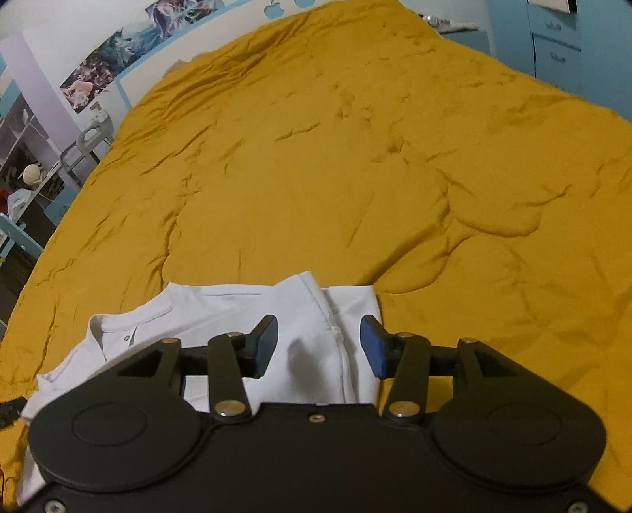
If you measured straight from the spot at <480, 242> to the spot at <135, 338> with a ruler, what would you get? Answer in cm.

33 centimeters

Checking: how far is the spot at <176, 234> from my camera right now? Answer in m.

0.37 meters

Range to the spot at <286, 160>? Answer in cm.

39 centimeters

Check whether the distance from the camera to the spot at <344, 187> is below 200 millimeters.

nope

